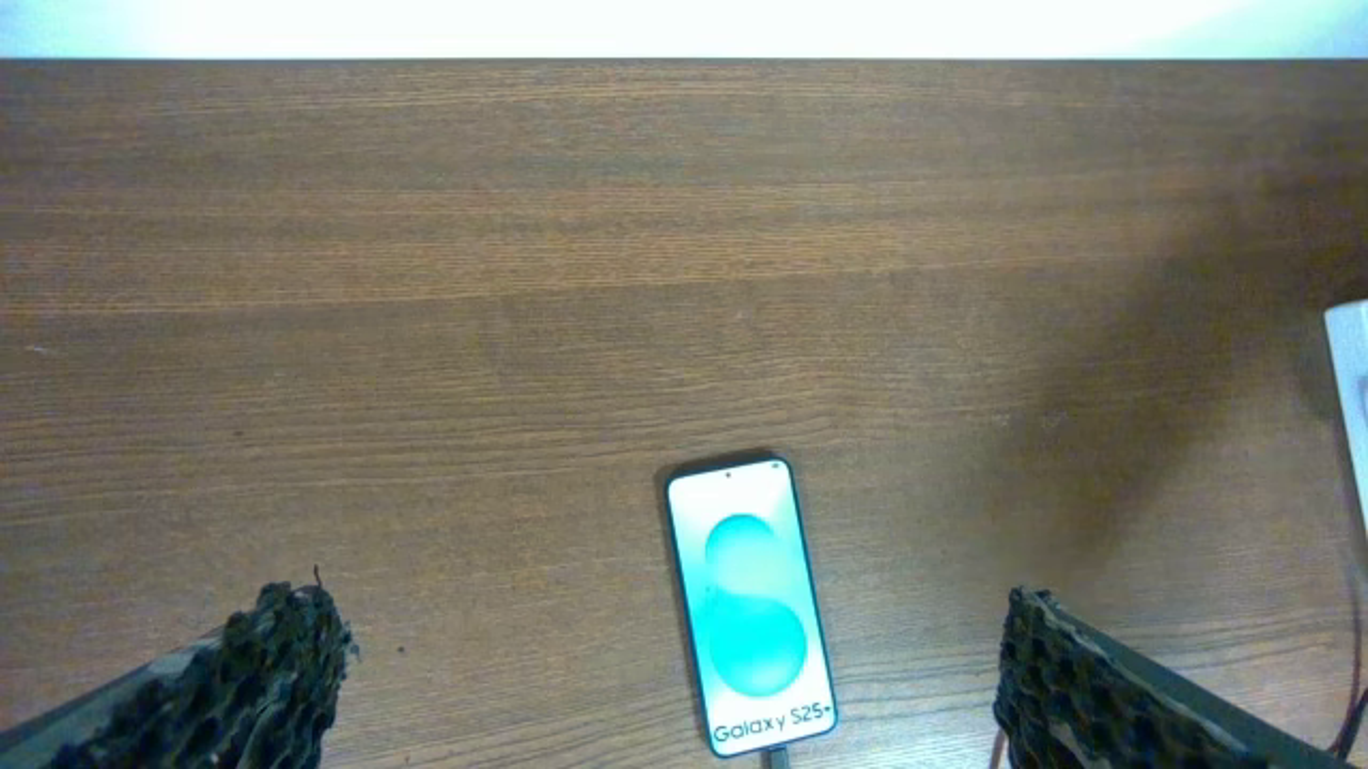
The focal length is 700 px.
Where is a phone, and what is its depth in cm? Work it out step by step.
Location: (762, 665)
Endpoints: (690, 615), (814, 592)
Apparent size = sqrt((814 - 690)^2 + (615 - 592)^2) = 126 px
Real size: about 7.3 cm
Depth = focal length * real size / apparent size = 700 * 7.3 / 126 = 40.6 cm
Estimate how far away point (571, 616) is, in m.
0.39
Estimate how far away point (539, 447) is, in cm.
39.7
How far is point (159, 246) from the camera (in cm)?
38.0
